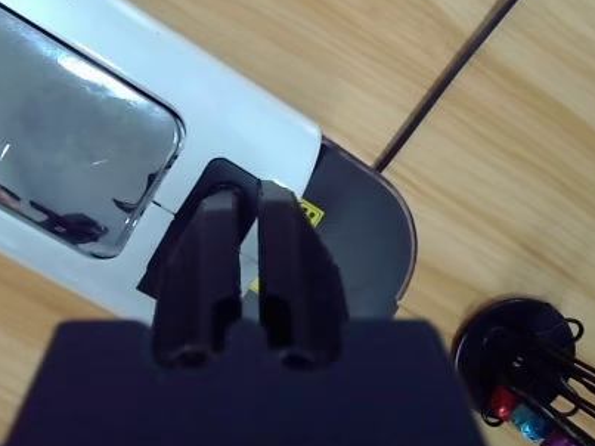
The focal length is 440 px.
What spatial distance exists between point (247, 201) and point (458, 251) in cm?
30.4

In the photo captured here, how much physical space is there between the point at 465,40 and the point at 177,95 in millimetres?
310

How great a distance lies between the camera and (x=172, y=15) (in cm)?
32.0

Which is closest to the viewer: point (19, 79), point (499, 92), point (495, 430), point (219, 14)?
point (19, 79)

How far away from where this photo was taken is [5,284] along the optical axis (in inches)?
12.69

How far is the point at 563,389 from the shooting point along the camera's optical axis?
374 millimetres

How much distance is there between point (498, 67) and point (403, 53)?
3.13 inches

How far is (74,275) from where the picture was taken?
0.129 meters

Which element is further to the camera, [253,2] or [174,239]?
[253,2]

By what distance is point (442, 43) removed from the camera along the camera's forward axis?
0.362 metres

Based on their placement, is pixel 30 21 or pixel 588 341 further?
pixel 588 341

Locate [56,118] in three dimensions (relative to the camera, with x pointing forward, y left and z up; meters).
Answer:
(0.116, 0.068, 0.029)

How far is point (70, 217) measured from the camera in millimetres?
121

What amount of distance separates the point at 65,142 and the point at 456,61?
329mm

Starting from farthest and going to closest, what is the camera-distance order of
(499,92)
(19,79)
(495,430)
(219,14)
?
1. (495,430)
2. (499,92)
3. (219,14)
4. (19,79)

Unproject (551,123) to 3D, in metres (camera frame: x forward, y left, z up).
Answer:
(0.389, -0.209, 0.083)

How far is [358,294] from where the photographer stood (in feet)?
0.647

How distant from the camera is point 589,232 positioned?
16.17 inches

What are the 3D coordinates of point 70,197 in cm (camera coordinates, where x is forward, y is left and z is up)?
(12.0, 6.5, 0.7)

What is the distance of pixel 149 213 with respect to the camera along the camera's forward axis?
0.123 m

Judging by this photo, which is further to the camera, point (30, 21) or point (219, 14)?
point (219, 14)

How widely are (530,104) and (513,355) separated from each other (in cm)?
21.2

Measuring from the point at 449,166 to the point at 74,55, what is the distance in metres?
0.321
